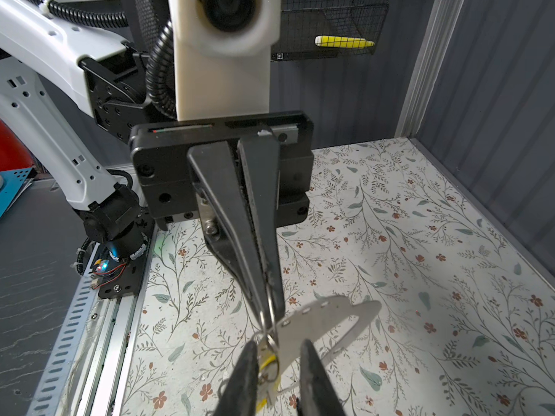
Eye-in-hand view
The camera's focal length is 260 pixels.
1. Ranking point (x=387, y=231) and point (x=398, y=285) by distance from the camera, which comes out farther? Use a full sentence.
Between point (x=398, y=285) and point (x=387, y=231), the one that lies farther from the camera is point (x=387, y=231).
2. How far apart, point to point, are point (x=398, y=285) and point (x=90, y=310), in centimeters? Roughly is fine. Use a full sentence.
The 3D distance between point (x=398, y=285) and point (x=90, y=310) comes to 54 centimeters.
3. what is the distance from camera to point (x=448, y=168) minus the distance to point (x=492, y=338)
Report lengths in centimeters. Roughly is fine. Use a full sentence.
Behind point (x=492, y=338), at a greater camera distance, sits point (x=448, y=168), by 31 centimeters.
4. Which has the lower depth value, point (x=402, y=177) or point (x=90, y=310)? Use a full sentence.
Comparing point (x=402, y=177) with point (x=90, y=310), the nearer to the camera is point (x=90, y=310).
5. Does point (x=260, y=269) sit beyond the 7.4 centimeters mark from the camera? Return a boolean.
True
